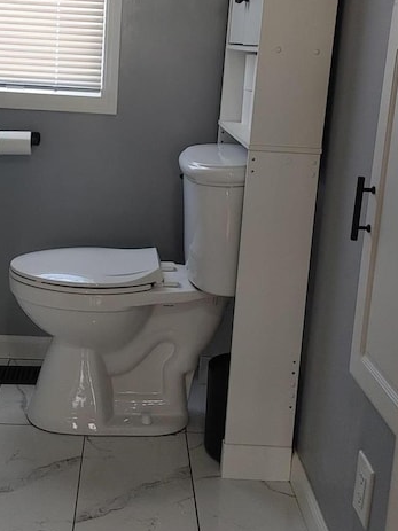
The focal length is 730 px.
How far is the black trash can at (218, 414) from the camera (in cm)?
223.6
